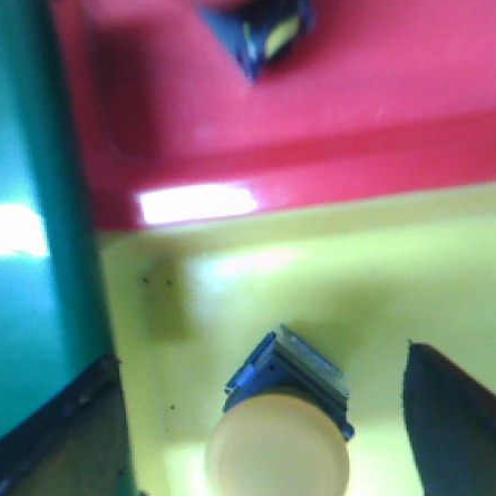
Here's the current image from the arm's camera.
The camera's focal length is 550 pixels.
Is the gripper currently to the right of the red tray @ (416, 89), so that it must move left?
no
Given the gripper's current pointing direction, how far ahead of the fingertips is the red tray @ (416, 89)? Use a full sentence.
Measured along the approach axis, the fingertips are short of the red tray @ (416, 89) by 11.0 centimetres.
